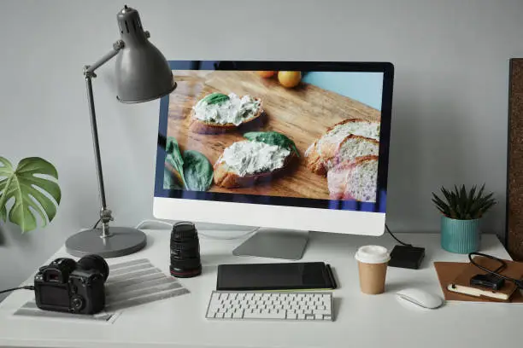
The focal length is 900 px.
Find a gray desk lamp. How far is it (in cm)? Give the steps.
Location: (131, 89)
Opposite edges: (102, 256), (136, 10)
Apparent size = √((136 − 102)² + (256 − 10)²) = 248 px
Actual size ≈ 59.8 cm
Depth = focal length × actual size ÷ apparent size = 900 × 59.8 ÷ 248 = 217.0 cm
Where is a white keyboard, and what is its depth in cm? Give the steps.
Location: (270, 305)
Opposite edges: (208, 305), (332, 306)
Apparent size = √((332 − 208)² + (306 − 305)²) = 124 px
Actual size ≈ 27.9 cm
Depth = focal length × actual size ÷ apparent size = 900 × 27.9 ÷ 124 = 202.5 cm
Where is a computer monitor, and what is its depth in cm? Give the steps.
Location: (277, 146)
Opposite edges: (159, 146), (388, 144)
Apparent size = √((388 − 159)² + (146 − 144)²) = 229 px
Actual size ≈ 59.2 cm
Depth = focal length × actual size ÷ apparent size = 900 × 59.2 ÷ 229 = 232.7 cm
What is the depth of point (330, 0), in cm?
248.6
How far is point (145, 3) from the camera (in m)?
2.56
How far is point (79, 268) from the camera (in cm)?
207.0
